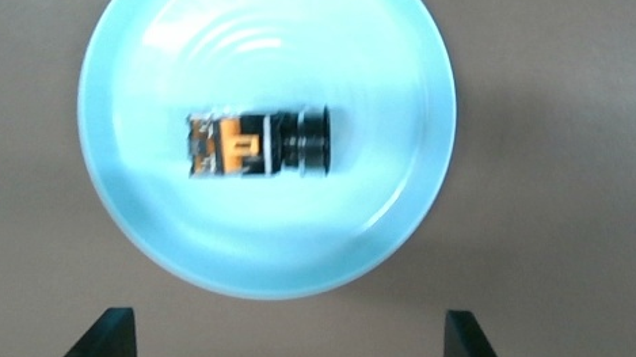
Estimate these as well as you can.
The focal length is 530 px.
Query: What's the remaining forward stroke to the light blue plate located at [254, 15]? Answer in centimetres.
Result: About 10.9 centimetres, forward only.
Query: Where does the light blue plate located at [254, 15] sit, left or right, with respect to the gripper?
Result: Should be left.
